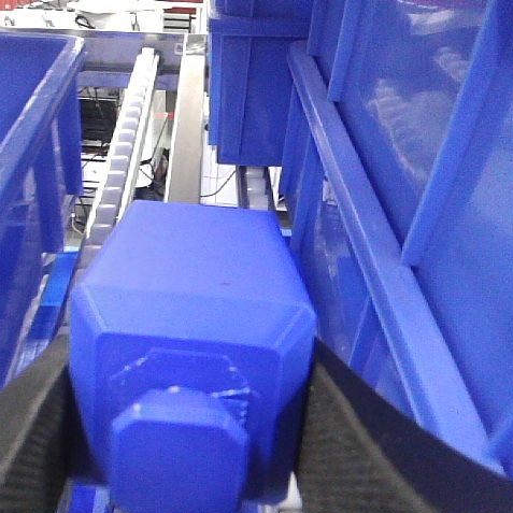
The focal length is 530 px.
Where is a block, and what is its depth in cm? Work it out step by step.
Location: (189, 291)
Edges: (69, 356), (312, 363)
Size in the image = √((312 − 69)² + (363 − 356)²) = 243 px
Actual size ≈ 4.5 cm
Distance from the camera = focal length × actual size ÷ size in the image = 530 × 4.5 ÷ 243 = 9.8 cm
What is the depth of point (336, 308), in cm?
40.1
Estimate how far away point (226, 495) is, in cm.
8.6
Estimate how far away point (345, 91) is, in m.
0.410
